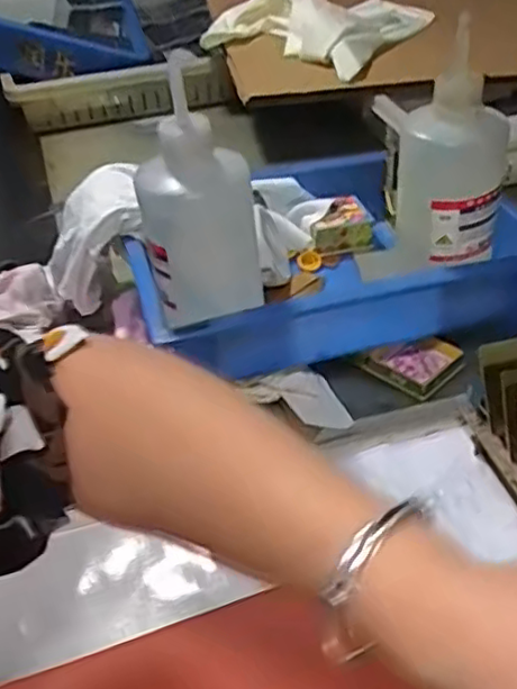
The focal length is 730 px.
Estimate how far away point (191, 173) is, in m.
0.424
